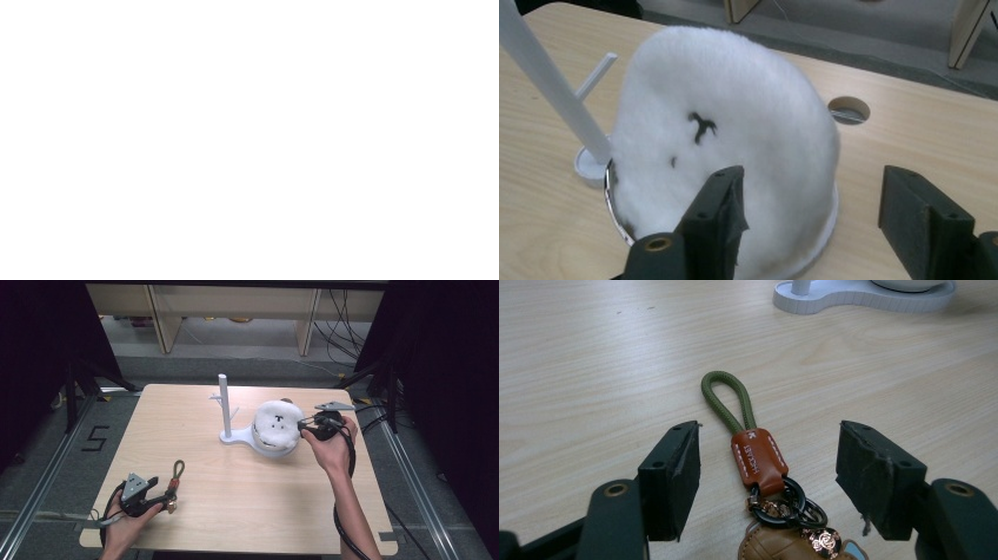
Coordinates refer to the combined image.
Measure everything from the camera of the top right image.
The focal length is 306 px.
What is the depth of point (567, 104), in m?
0.243
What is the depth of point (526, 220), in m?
0.269
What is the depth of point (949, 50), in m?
1.541
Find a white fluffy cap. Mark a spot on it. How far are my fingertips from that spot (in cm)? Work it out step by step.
Where the fingertips would meet: at (808, 185), depth ≈ 11.2 cm
White fluffy cap: at (718, 140), depth ≈ 15.4 cm
Ahead = object depth − fingertip depth = 15.4 − 11.2 = 4.2 cm
Right of the fingertips ≈ -4.2 cm
Down from the fingertips ≈ -2.0 cm
Straight-line distance = √(ahead² + right² + down²) = √(4.2² + (-4.2)² + (-2.0)²) = 6.3 cm
